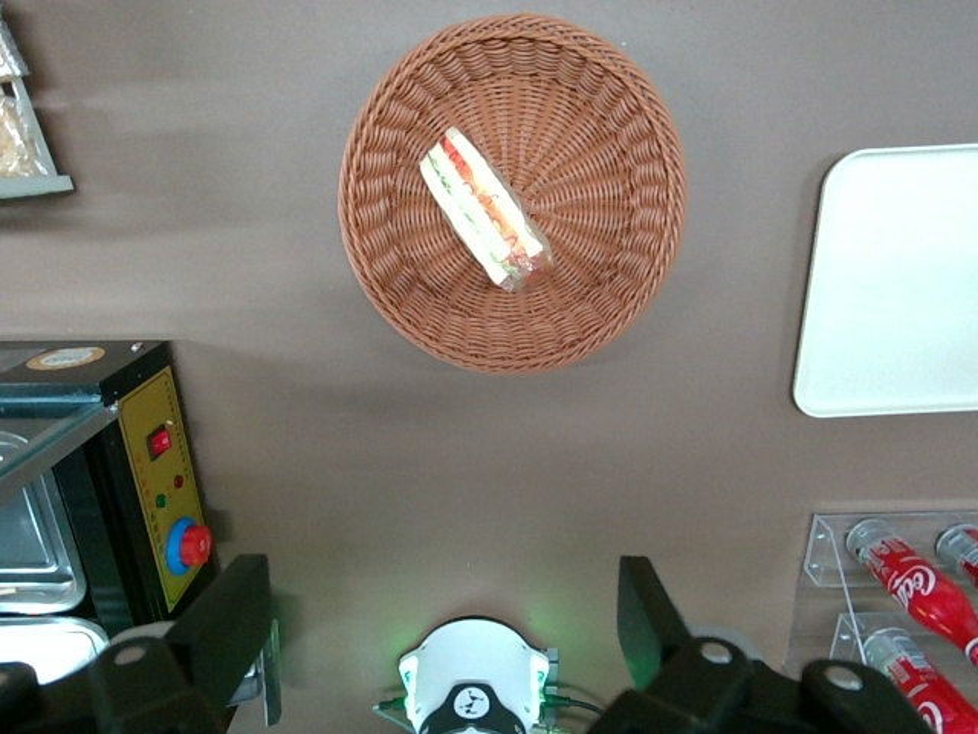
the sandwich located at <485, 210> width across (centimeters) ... 6
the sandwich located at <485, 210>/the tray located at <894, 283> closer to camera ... sandwich
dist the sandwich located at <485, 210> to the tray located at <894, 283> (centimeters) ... 42
